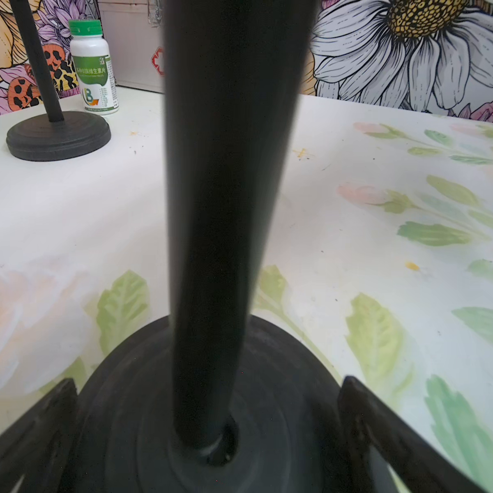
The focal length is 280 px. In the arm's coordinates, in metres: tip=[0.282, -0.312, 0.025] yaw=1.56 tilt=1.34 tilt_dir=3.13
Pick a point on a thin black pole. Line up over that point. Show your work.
Thin black pole: pixel (235, 43)
Spot straight below the gripper: (212, 395)
Error right in the picture ~ 0.001 m
Error up in the picture ~ -0.004 m
Picture right, in the arm's axes = (cos(yaw), sin(yaw)) = (cos(1.56), sin(1.56)) = (0.011, 1.000)
Picture up, in the arm's axes = (-sin(yaw), cos(yaw)) = (-1.000, 0.011)
Move = error right * picture right + error up * picture up = 0.001 * (0.011, 1.000) + (-0.004) * (-1.000, 0.011) = (0.004, 0.001) m
Target = tip + move = (0.282, -0.312) + (0.004, 0.001) = (0.286, -0.311) m
Length of the move = sqrt(0.004**2 + 0.001**2) = 0.004 m
Lined up to begin with (within 0.02 m)? 0.004 < 0.02, so yes
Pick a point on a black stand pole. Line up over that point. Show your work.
Black stand pole: pixel (60, 136)
Spot straight below the gripper: (212, 395)
Error right in the picture ~ -0.170 m
Error up in the picture ~ 0.268 m
Picture right, in the arm's axes = (cos(yaw), sin(yaw)) = (cos(1.56), sin(1.56)) = (0.011, 1.000)
Picture up, in the arm's axes = (-sin(yaw), cos(yaw)) = (-1.000, 0.011)
Move = error right * picture right + error up * picture up = -0.170 * (0.011, 1.000) + 0.268 * (-1.000, 0.011) = (-0.270, -0.167) m
Target = tip + move = (0.282, -0.312) + (-0.270, -0.167) = (0.012, -0.479) m
Length of the move = sqrt((-0.270)**2 + (-0.167)**2) = 0.317 m
Lined up to begin with (within 0.02 m)? 0.317 >= 0.02, so no
